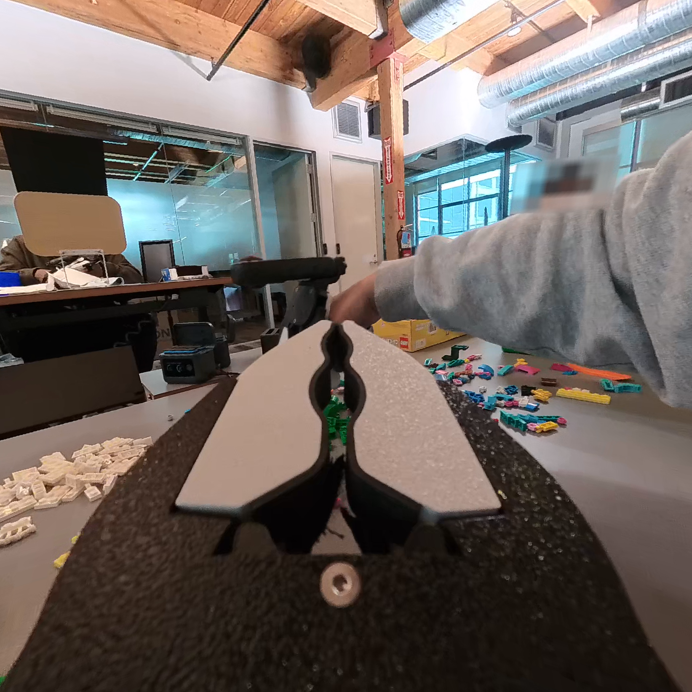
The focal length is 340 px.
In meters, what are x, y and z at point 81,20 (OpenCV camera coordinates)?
(-2.262, -2.772, 2.846)

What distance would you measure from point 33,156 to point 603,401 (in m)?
1.755

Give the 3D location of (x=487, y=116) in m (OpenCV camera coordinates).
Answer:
(1.912, -3.113, 4.696)

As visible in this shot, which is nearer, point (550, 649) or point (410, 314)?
point (550, 649)

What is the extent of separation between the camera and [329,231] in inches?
191.39

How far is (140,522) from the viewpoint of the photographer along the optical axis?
0.059 m

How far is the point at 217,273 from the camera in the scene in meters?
3.955

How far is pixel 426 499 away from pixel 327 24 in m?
5.092

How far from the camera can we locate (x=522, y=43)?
14.010ft

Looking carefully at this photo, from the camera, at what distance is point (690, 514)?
216mm

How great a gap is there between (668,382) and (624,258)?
0.086m

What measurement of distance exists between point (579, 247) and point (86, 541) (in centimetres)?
31.3

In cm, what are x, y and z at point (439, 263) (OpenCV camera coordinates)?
(9.0, -8.0, 33.4)

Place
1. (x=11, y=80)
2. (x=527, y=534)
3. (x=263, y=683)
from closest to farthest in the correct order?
(x=263, y=683) → (x=527, y=534) → (x=11, y=80)

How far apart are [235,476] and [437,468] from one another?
1.65 inches

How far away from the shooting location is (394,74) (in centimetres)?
351.5

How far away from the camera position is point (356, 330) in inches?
4.65

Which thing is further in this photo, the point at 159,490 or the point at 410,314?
the point at 410,314

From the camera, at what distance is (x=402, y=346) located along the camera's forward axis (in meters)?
0.648

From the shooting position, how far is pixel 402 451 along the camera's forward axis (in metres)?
0.075

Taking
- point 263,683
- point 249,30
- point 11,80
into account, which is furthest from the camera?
point 249,30

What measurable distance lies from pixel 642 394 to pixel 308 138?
496.4 cm
